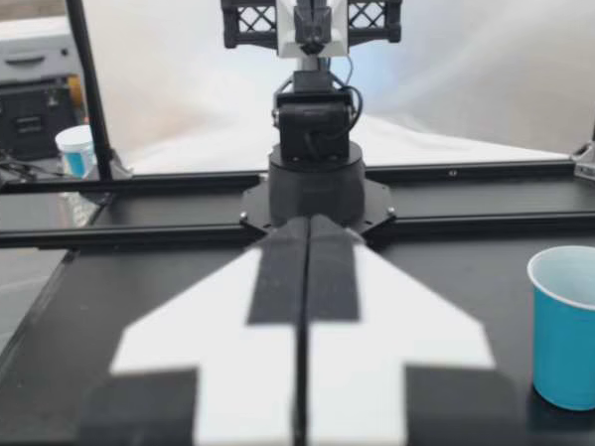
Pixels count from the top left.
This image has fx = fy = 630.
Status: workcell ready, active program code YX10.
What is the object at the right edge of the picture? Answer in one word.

Cup

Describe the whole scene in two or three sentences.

The view looks across a dark work surface with black metal rails, and black and white gripper fingers fill the lower middle. A black robotic device stands on a round base at the far side, in front of a pale, sheet-like backdrop. A blue cup is on the right, and a light-coloured container with a blue band is in the background on the left.

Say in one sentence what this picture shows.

A gripper's black and white fingers reach over a dark tabletop, with a blue cup to the right and a black robotic device mounted at the far side.

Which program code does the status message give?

YX10

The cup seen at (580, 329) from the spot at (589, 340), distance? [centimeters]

About 1.2 centimeters.

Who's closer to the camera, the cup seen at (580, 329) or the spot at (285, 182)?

The cup seen at (580, 329) is closer.

